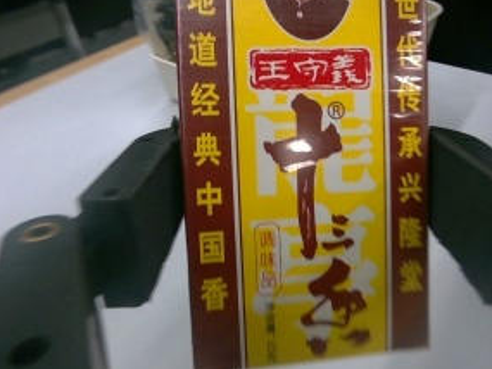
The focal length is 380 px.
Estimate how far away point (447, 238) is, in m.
0.082
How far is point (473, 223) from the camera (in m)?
0.073
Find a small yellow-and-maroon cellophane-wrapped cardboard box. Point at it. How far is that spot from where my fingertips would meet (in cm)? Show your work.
Where the fingertips would meet: pixel (295, 156), depth: about 10.8 cm
Small yellow-and-maroon cellophane-wrapped cardboard box: pixel (302, 71), depth: about 8.1 cm
Forward = object depth - fingertip depth = 8.1 - 10.8 = -2.7 cm
Right of the fingertips: about 0.0 cm
Down from the fingertips: about -1.7 cm
Straight-line distance = sqrt(forward^2 + right^2 + down^2) = sqrt((-2.7)^2 + 0.0^2 + (-1.7)^2) = 3.2 cm
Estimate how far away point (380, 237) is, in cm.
8.4
